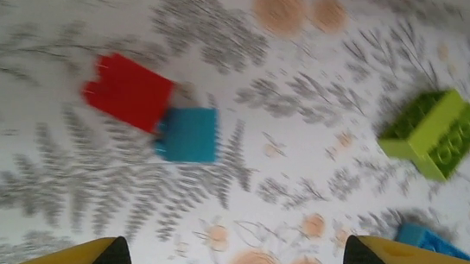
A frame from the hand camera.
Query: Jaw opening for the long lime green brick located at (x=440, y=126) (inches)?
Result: 2.4 inches or so.
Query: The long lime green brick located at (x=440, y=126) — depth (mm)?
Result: Somewhere near 250 millimetres.
